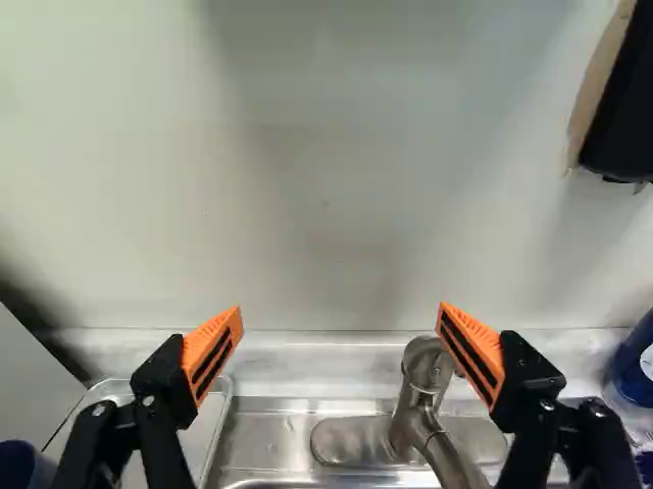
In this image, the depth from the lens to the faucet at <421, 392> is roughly 24 cm.
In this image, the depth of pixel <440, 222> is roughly 27 cm.
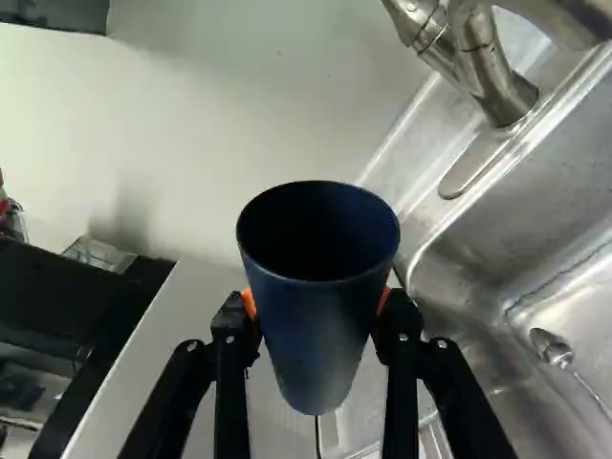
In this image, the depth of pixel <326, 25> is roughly 31 cm.
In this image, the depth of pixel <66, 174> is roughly 42 cm.
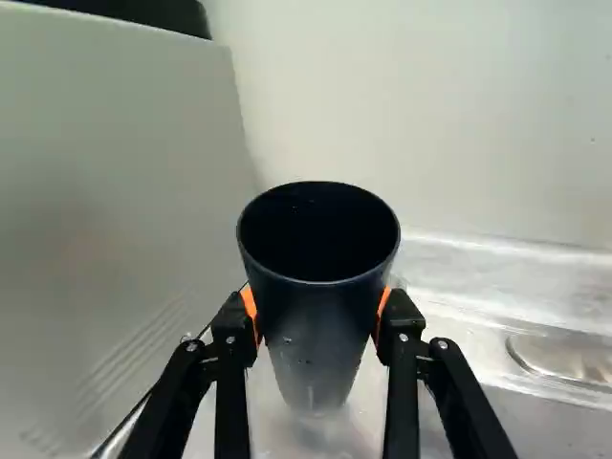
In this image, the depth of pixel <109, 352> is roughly 18 cm.
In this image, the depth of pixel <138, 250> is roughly 19 cm.
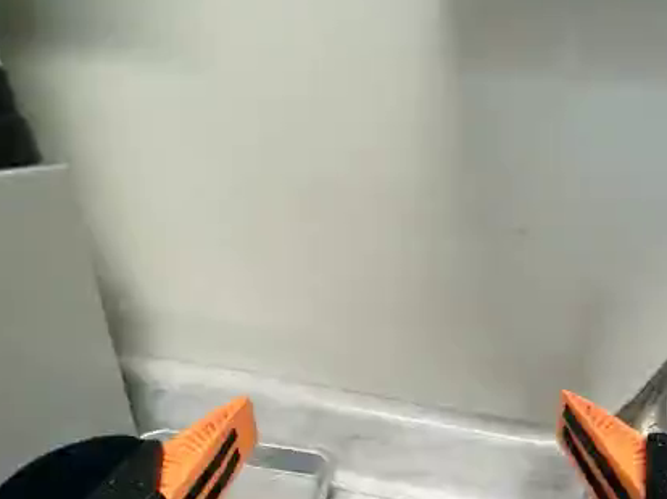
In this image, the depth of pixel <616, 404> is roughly 33 cm.
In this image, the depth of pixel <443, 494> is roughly 38 cm.
